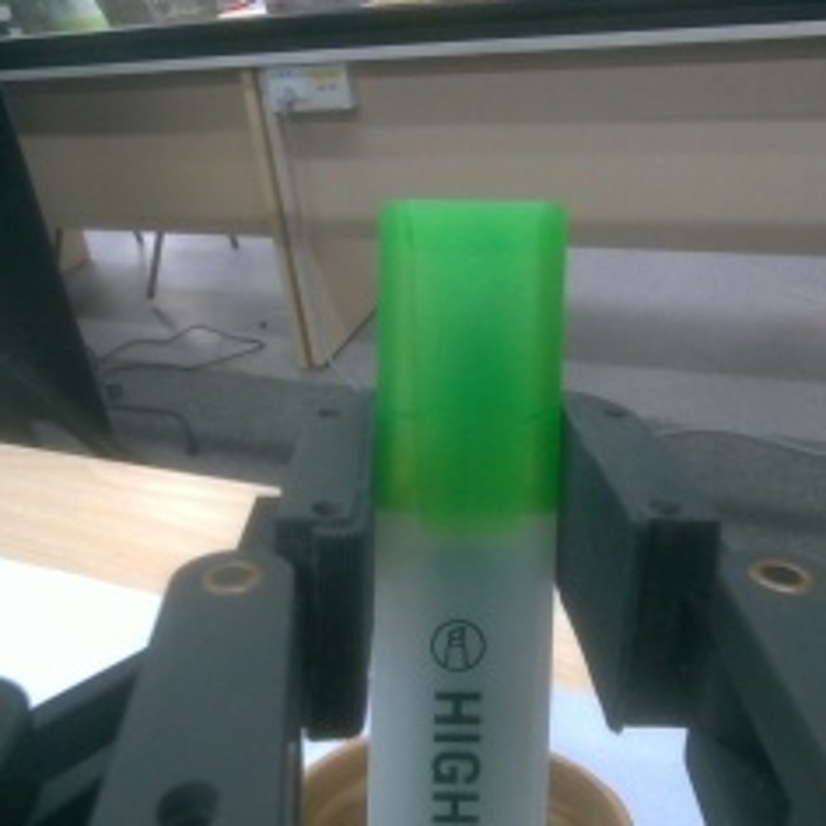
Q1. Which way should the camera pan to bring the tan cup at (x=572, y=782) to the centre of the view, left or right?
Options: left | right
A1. right

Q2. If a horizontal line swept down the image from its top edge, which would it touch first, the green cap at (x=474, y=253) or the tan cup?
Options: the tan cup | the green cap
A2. the green cap

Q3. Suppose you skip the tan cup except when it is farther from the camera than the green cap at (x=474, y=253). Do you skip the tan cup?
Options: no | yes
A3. no

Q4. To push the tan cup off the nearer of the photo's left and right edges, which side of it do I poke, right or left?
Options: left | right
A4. left

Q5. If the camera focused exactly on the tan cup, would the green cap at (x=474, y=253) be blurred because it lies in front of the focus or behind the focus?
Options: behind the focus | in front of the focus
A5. in front of the focus

